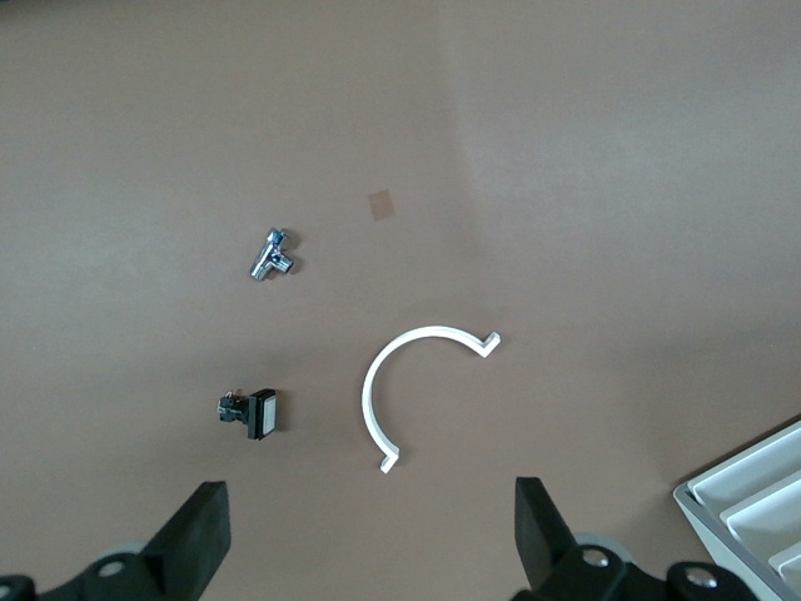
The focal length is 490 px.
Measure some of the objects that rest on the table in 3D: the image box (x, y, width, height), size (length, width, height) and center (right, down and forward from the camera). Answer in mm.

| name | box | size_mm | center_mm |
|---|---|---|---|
| black electrical connector | [218, 389, 59, 50] | [62, 47, 32] | [-171, 124, 540] |

